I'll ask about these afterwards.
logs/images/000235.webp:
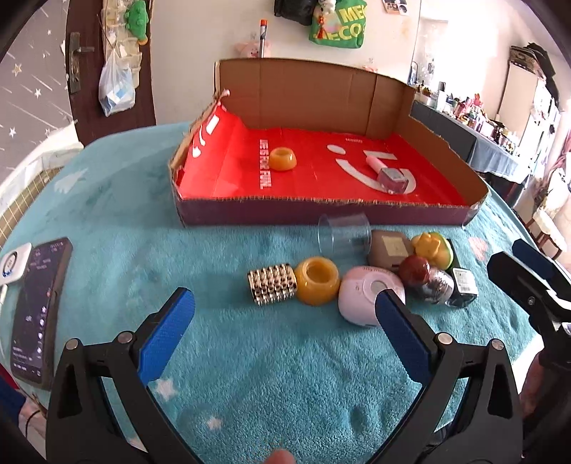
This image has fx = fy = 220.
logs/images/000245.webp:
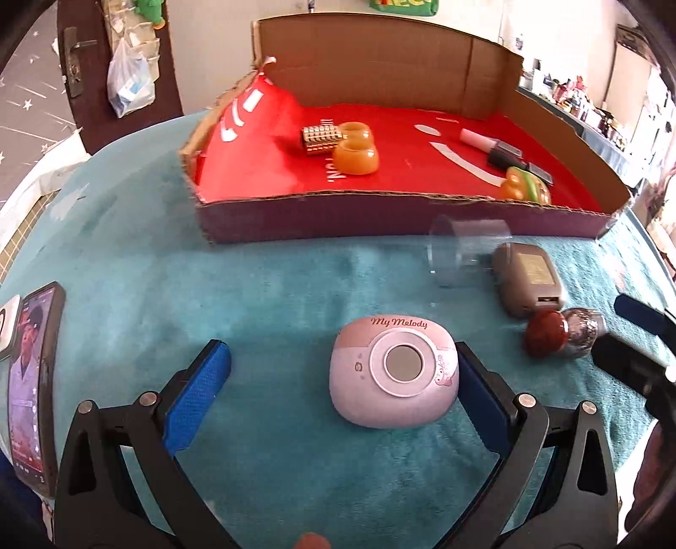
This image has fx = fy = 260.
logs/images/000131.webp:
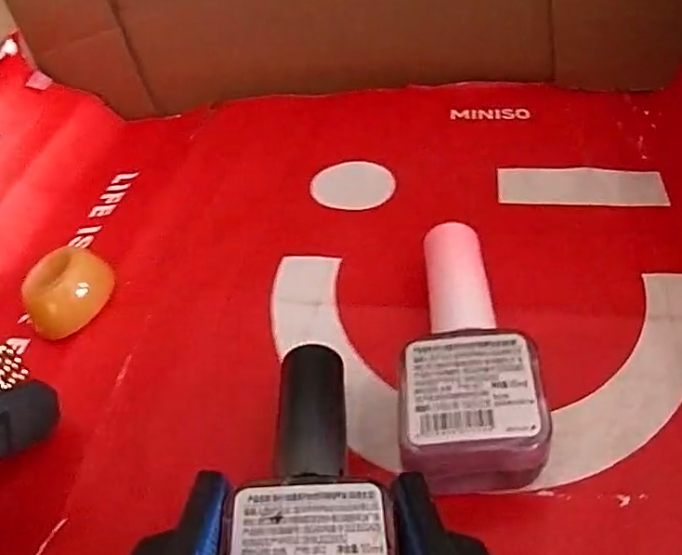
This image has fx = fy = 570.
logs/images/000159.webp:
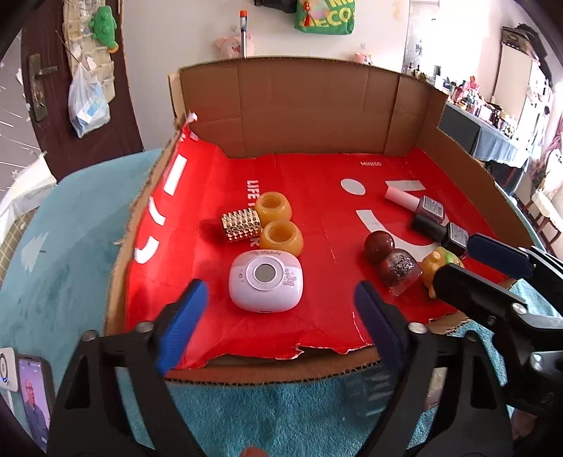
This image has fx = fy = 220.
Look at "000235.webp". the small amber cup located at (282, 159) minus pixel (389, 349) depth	137 mm.
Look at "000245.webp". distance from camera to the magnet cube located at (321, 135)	193 mm.
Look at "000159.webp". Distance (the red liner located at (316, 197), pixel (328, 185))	29 mm.
